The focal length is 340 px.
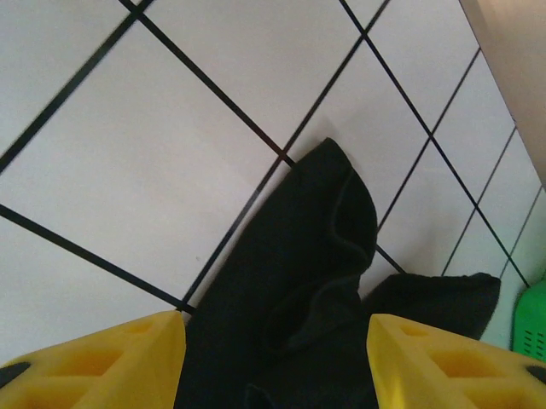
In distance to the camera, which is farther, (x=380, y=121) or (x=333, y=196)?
(x=380, y=121)

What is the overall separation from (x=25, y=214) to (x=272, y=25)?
0.151 metres

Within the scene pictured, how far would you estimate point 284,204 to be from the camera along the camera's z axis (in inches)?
7.62

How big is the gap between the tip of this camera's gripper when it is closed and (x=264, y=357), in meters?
0.121

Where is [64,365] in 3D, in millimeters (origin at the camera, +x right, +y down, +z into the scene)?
(-40, 31, 64)

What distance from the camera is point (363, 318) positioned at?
0.231m

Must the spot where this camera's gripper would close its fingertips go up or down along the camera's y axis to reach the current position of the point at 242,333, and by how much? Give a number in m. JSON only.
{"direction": "down", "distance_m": 0.038}

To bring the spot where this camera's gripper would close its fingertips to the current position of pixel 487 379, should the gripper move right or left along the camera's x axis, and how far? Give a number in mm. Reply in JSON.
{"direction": "right", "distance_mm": 37}

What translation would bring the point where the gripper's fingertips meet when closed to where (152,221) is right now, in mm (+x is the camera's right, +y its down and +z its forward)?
(-59, -27, 69)

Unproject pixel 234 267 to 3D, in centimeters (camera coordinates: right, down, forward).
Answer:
(-2.0, 3.3, 18.4)

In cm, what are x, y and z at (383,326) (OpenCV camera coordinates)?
(2.8, 3.0, 8.2)

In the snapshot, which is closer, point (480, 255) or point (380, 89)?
point (380, 89)

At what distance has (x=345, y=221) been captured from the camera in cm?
21.6

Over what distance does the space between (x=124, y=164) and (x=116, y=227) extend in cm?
2.9

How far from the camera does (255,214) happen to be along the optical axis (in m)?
0.192

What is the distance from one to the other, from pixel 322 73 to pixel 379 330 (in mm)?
164

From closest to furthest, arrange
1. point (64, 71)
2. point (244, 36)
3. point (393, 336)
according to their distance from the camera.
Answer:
point (393, 336), point (64, 71), point (244, 36)

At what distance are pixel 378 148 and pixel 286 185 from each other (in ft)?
0.278

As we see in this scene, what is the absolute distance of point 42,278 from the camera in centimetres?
14.2

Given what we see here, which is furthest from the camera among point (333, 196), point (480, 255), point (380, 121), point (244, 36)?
point (480, 255)

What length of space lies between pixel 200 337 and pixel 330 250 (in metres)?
0.093

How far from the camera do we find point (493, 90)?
12.03 inches

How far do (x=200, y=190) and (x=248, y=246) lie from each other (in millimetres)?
41

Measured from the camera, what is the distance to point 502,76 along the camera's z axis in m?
0.306

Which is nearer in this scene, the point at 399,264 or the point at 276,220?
the point at 276,220

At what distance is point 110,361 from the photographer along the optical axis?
71 mm

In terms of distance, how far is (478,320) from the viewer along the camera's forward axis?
23.1 centimetres
